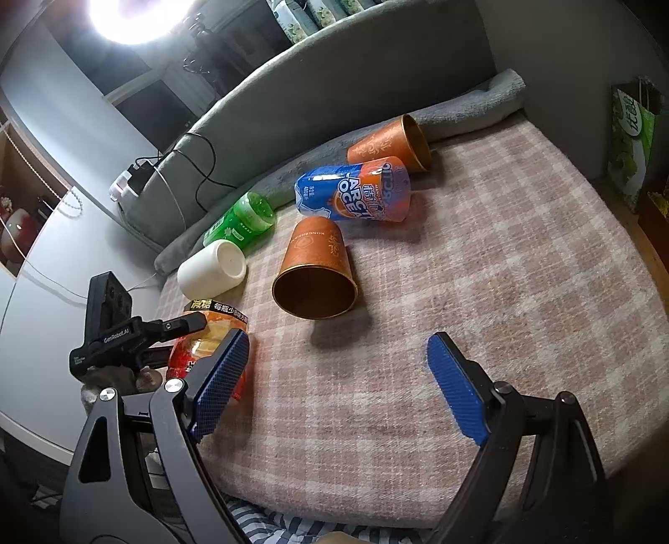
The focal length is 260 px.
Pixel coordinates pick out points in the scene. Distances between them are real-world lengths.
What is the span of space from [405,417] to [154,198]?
1.944ft

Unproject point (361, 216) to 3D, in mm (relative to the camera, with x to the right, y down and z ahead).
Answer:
(26, -49, 255)

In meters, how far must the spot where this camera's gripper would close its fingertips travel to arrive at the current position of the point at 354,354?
0.084

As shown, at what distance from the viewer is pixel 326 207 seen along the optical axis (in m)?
0.267

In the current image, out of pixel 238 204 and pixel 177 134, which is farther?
pixel 177 134

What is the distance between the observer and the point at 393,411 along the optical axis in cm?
15.9

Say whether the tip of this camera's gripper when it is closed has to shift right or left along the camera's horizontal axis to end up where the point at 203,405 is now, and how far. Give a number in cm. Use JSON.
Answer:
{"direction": "left", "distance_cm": 4.3}

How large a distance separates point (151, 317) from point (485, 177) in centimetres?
76.0

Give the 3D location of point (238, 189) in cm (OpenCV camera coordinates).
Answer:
(-17.5, -13.6, 43.2)

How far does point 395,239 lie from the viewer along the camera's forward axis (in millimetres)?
248

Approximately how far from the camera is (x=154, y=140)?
2.300 ft

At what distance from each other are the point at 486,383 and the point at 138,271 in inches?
29.84

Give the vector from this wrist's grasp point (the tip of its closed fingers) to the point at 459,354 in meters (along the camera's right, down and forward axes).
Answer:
(0.046, -0.002, -0.043)

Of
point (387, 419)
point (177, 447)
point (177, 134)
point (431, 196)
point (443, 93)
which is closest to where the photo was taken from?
point (177, 447)

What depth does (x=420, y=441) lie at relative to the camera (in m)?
0.137

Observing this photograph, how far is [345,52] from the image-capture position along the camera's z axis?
248 millimetres

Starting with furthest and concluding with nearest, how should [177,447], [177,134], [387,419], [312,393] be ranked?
1. [177,134]
2. [312,393]
3. [387,419]
4. [177,447]

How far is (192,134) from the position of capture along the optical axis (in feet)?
1.133

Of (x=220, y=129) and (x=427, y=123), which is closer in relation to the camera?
(x=427, y=123)

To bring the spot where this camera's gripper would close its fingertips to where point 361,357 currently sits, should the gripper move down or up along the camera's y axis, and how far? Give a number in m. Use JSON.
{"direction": "down", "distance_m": 0.039}

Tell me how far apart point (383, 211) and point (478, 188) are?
105 millimetres

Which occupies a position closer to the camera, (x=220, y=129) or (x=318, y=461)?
(x=318, y=461)

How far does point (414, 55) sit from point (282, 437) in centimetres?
45.7

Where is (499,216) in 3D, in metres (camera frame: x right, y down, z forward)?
(0.147, -0.043, 0.194)

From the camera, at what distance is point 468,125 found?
0.249 metres

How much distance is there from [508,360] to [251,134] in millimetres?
423

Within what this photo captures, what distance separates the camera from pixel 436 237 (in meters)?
0.222
